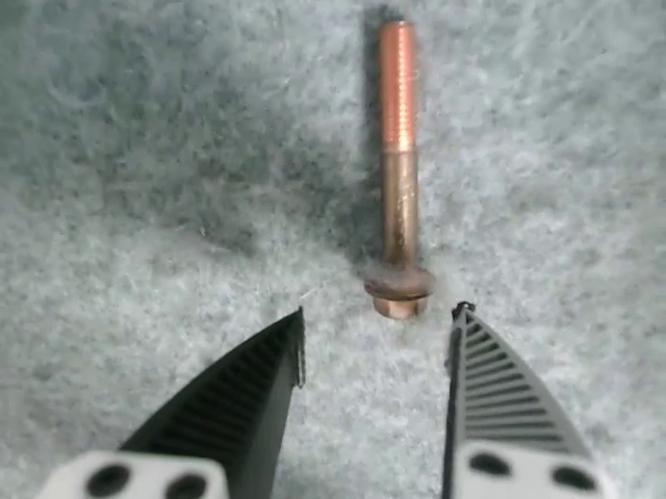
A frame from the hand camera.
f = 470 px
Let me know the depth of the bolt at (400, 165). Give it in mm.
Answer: 121 mm
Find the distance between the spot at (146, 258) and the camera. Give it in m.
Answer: 0.143 m
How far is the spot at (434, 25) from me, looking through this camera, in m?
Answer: 0.111 m
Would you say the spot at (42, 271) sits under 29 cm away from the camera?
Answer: yes
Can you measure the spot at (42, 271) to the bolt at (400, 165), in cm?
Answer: 11.6 cm
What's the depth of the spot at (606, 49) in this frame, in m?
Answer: 0.111 m
